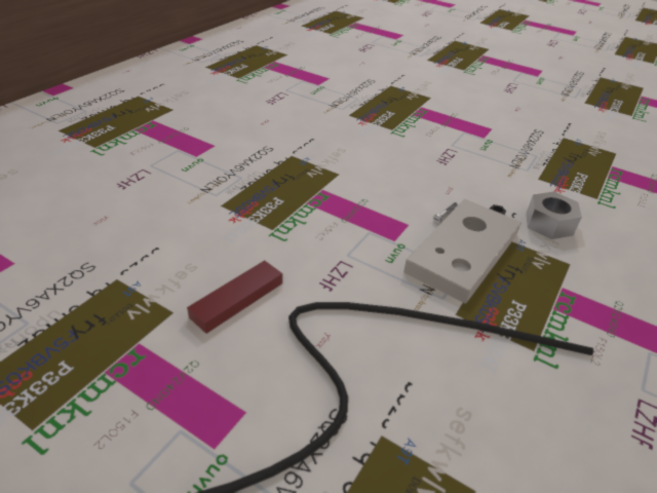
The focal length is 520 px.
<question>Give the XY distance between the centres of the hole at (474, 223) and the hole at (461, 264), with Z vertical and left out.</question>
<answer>5.6 cm</answer>
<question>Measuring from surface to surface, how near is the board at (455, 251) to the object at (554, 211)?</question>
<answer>1.5 cm</answer>
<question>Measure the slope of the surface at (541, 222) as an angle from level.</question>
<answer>90 deg</answer>
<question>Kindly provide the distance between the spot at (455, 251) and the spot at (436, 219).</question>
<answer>5.5 cm</answer>
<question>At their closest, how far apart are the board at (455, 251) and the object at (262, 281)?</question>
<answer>9.3 cm</answer>
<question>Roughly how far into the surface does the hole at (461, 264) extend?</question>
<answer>0.5 cm</answer>
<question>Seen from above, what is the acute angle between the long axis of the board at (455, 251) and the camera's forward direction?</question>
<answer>33 deg</answer>
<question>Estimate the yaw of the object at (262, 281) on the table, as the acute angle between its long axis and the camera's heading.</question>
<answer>41 deg</answer>
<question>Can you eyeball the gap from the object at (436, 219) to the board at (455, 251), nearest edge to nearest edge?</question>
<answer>0.5 cm</answer>
